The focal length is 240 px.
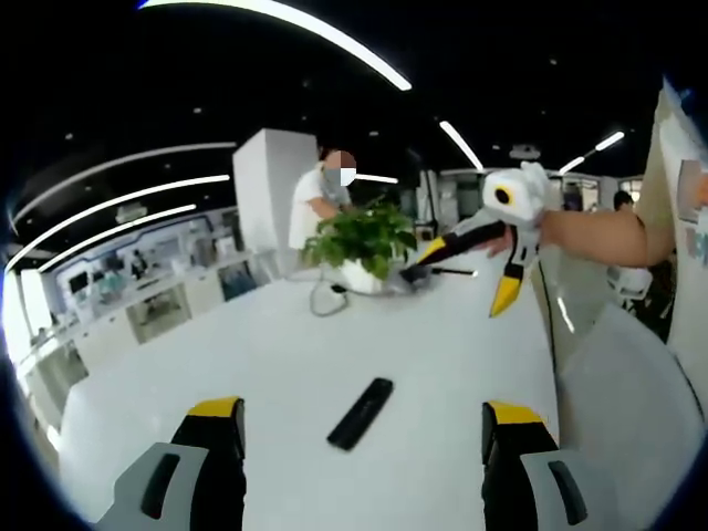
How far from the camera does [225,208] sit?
13.126 feet

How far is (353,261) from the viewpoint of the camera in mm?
712

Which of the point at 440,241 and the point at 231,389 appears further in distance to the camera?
the point at 231,389

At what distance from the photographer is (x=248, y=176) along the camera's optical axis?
9.225 ft

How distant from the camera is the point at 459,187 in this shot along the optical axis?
4.21 m

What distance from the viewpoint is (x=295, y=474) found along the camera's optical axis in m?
0.22

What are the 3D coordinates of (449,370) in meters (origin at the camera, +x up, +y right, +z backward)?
(-0.152, 0.149, -0.381)

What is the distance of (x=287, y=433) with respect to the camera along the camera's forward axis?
0.29m

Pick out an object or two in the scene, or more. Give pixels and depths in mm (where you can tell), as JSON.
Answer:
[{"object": "potted plant", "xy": [358, 239], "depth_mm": 701}, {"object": "white mesh chair", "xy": [620, 387]}, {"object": "black remote control", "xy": [361, 414], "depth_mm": 307}, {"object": "person", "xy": [322, 193]}, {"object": "white table", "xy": [221, 354], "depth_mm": 523}, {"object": "looped cable", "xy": [322, 298]}]

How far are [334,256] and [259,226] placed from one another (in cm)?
274.3

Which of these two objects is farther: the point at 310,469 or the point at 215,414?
the point at 310,469

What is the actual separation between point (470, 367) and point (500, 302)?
215 mm

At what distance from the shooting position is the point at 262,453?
0.817 feet

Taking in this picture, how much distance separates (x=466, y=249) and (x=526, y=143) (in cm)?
499.1

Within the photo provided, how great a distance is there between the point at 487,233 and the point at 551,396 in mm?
276

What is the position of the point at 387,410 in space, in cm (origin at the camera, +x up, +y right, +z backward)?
(-19.0, 3.2, -31.8)

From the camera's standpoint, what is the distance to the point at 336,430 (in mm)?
280

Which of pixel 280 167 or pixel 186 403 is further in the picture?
pixel 280 167
